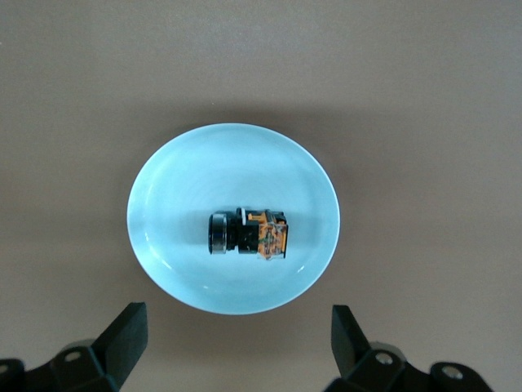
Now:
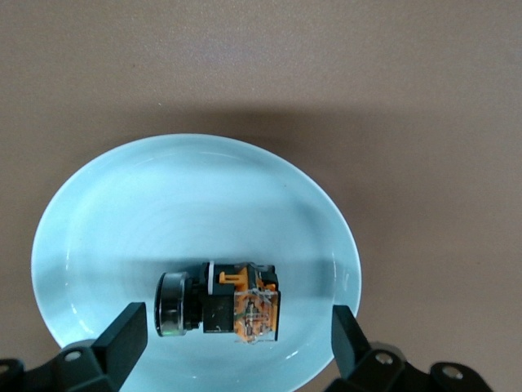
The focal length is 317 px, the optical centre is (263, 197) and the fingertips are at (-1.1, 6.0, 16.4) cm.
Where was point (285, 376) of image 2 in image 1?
[289, 286]
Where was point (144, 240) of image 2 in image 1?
[197, 193]
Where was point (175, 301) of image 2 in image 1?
[221, 231]
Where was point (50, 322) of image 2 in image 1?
[134, 246]
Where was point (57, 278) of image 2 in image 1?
[139, 217]
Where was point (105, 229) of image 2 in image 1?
[172, 185]
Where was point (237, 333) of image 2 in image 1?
[260, 252]
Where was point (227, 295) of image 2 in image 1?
[255, 225]
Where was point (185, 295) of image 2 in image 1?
[227, 227]
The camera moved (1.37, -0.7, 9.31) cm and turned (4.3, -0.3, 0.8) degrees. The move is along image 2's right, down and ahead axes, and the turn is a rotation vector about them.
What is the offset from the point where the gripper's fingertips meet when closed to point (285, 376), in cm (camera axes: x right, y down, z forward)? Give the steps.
Match in image 1: (289, 286)
Lens distortion: small
Corrected for the turn = (289, 286) rotated by (-4.3, 0.3, -0.8) degrees = (293, 312)
Shift in y = 312 − 376 = -64 px
Pixels from centre = 312 − 197 = 115 px
Depth = (focal length × move down − pixels from centre × move ahead) / shift = (317 × (-0.7) − 115 × 9.31) / (-64) = (-221.9 − 1070.65) / (-64) = -1292.55 / (-64) = 20.2 cm
Right of the camera ≈ 1.4 cm
Down from the camera ≈ 11.6 cm
From the fingertips = (right, down, depth) − fingertips = (1.4, 11.6, 20.2) − (-1.1, 6.0, 16.4) = (2.5, 5.6, 3.8) cm
Between the fingers? no
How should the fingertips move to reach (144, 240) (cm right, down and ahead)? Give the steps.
Match in image 1: (197, 193)
Lens distortion: small
Corrected for the turn = (197, 193) rotated by (-4.3, 0.3, -0.8) degrees = (199, 218)
Shift in x = 199 − 144 = 55 px
Pixels from centre = 199 − 263 = -64 px
Depth = (focal length × move right − pixels from centre × move ahead) / shift = (317 × 1.37 − (-64) × 9.31) / 55 = (434.29 − (-595.84)) / 55 = 1030.13 / 55 = 18.7 cm
Right of the camera = (x − centre x) × depth / focal length = (144 − 263) × 18.7 / 317 = -7.0 cm
Down from the camera = (y − centre y) × depth / focal length = (240 − 197) × 18.7 / 317 = 2.5 cm
From the fingertips = (right, down, depth) − fingertips = (-7.0, 2.5, 18.7) − (-1.1, 6.0, 16.4) = (-5.9, -3.5, 2.3) cm
Between the fingers? no
